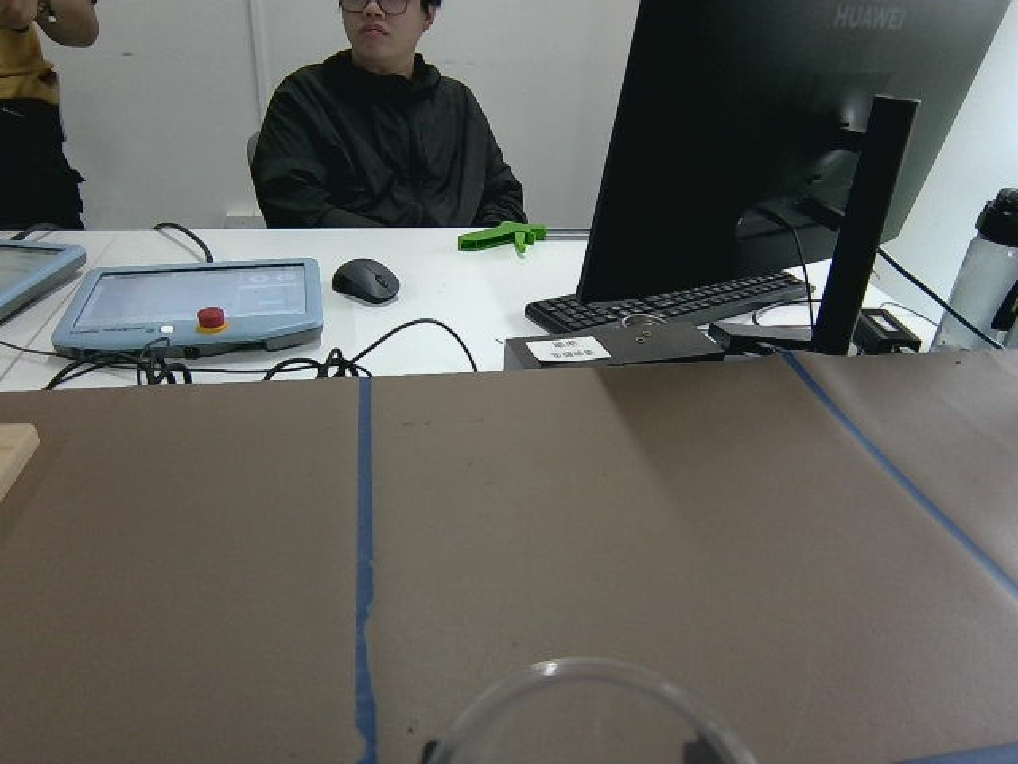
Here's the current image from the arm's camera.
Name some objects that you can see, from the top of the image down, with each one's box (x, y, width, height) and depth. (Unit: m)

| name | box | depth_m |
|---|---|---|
| black computer monitor | [577, 0, 431, 302] | 0.674 |
| green clamp | [458, 221, 89, 34] | 1.235 |
| black computer mouse | [332, 258, 69, 46] | 1.022 |
| black keyboard | [525, 272, 283, 62] | 1.065 |
| black box | [853, 307, 68, 48] | 0.951 |
| black box | [504, 322, 221, 49] | 0.811 |
| wooden block | [0, 423, 40, 77] | 0.506 |

